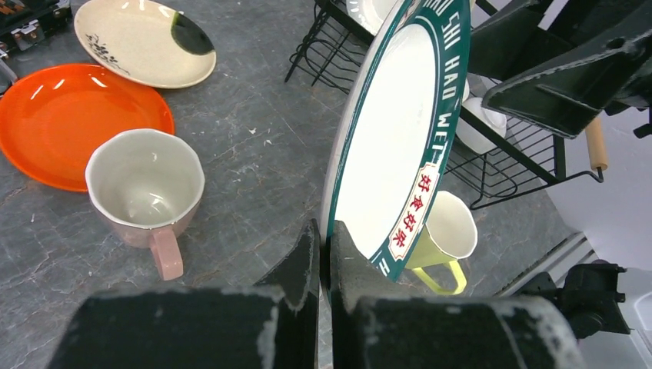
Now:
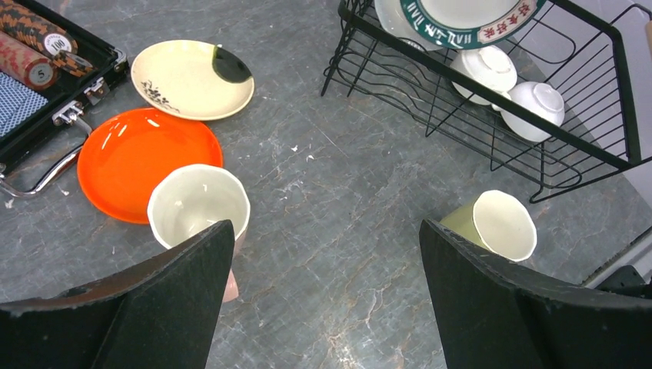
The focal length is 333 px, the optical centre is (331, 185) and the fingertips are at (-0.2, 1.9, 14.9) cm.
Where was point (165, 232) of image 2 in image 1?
[103, 199]
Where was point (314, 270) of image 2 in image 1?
[262, 257]
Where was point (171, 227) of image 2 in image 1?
[111, 195]
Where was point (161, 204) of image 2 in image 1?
[101, 167]
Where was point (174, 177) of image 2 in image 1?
[120, 139]
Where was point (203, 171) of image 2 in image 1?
[154, 138]
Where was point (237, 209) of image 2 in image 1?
[189, 184]
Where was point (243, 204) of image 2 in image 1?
[197, 178]
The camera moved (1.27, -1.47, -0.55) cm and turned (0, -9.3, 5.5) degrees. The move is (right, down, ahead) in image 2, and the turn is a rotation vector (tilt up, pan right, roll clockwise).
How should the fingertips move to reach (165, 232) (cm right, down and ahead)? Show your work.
In image 1: (103, 199)
Lens distortion: small
Corrected for the turn = (103, 199) rotated by (0, 9.3, -5.5) degrees = (177, 215)
Disparity in y = 215 - 232 = -17 px
Pixels from centre = 215 - 185 = 30 px
Depth = (focal length × move down - pixels from centre × move ahead) / disparity = (333 × (-1.47) - 30 × (-0.55)) / (-17) = (-489.51 - (-16.5)) / (-17) = -473.01 / (-17) = 27.8 cm
Right of the camera = (x - centre x) × depth / focal length = (165 - 331) × 27.8 / 333 = -13.9 cm
Down from the camera = (y - centre y) × depth / focal length = (232 - 185) × 27.8 / 333 = 3.9 cm
Offset = (right, down, depth) - fingertips = (-13.9, 3.9, 27.8) - (-0.2, 1.9, 14.9) = (-13.7, 2.0, 12.9) cm
If I closed now, would that point be between the fingertips? no
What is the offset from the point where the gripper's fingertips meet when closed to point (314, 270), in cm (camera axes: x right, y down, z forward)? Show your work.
In image 1: (262, 257)
Lens distortion: small
Corrected for the turn = (262, 257) rotated by (0, 9.3, -5.5) degrees = (324, 259)
Disparity in y = 259 - 270 = -11 px
Pixels from centre = 259 - 185 = 74 px
Depth = (focal length × move down - pixels from centre × move ahead) / disparity = (333 × (-1.47) - 74 × (-0.55)) / (-11) = (-489.51 - (-40.7)) / (-11) = -448.81 / (-11) = 40.8 cm
Right of the camera = (x - centre x) × depth / focal length = (314 - 331) × 40.8 / 333 = -2.1 cm
Down from the camera = (y - centre y) × depth / focal length = (270 - 185) × 40.8 / 333 = 10.4 cm
Offset = (right, down, depth) - fingertips = (-2.1, 10.4, 40.8) - (-0.2, 1.9, 14.9) = (-1.9, 8.5, 25.9) cm
If I closed now, would that point be between the fingertips? no
